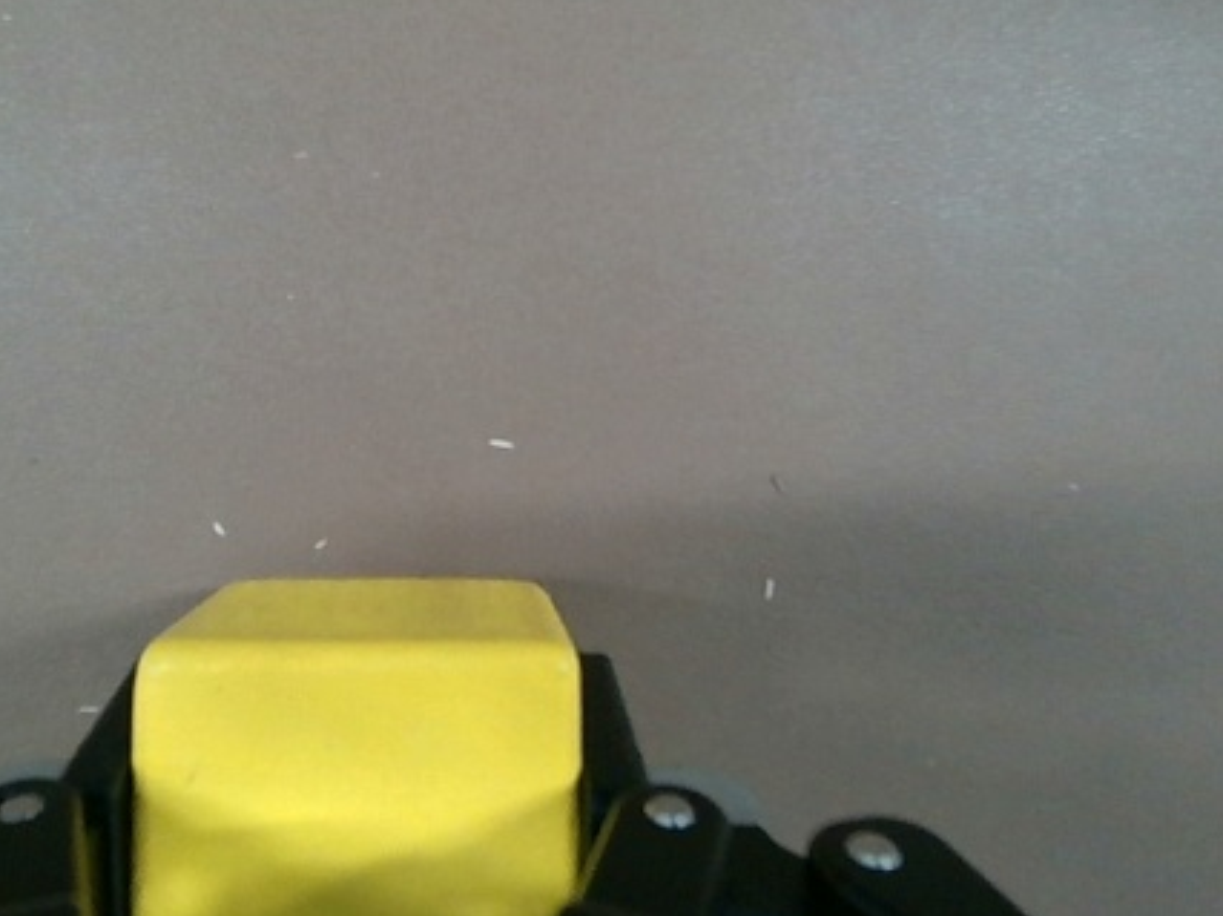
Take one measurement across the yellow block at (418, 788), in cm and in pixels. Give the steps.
Real span ≈ 4.6 cm
Endpoints: (139, 788), (575, 788)
Apparent span = 575 − 139 = 436 px
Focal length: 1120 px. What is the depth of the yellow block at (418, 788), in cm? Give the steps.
Depth = focal length × real span / apparent span = 1120 × 4.6 / 436 = 11.8 cm
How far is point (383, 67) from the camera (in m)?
0.181
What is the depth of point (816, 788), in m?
0.179
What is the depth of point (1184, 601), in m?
0.183
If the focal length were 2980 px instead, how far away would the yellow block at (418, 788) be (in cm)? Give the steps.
Depth = focal length × real span / apparent span = 2980 × 4.6 / 436 = 31.4 cm
